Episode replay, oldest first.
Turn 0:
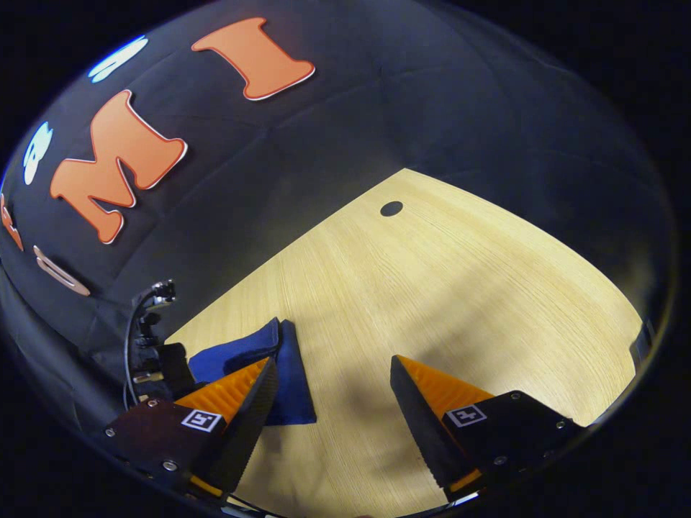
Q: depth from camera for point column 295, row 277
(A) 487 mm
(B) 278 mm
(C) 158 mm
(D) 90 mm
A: (A) 487 mm
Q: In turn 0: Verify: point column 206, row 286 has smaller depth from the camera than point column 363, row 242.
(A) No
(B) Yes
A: (A) No
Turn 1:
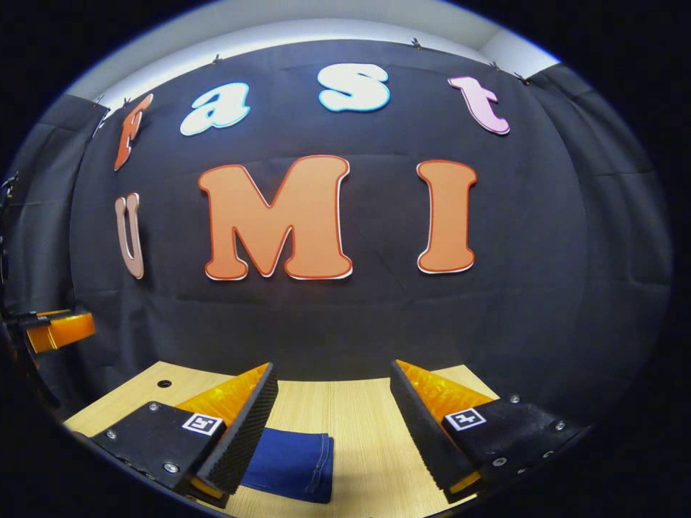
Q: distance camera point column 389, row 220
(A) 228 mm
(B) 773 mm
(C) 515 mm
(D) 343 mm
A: (C) 515 mm
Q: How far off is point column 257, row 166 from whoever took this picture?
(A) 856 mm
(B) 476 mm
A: (B) 476 mm
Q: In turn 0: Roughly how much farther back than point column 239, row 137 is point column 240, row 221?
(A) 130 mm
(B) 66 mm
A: (A) 130 mm
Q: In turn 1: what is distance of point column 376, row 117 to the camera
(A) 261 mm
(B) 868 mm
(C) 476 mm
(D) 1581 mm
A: (C) 476 mm
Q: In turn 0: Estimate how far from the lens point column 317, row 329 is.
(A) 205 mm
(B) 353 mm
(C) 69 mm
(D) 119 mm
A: (B) 353 mm
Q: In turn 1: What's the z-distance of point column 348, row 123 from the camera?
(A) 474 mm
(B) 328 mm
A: (A) 474 mm
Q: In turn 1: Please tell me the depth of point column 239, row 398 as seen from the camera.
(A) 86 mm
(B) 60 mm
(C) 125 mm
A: (A) 86 mm
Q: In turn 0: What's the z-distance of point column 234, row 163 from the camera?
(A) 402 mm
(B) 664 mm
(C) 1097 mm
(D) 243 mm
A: (A) 402 mm
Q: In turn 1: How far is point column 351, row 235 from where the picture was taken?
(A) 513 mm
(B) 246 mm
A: (A) 513 mm
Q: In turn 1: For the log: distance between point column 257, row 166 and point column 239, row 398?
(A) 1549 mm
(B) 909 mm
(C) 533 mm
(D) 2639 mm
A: (C) 533 mm
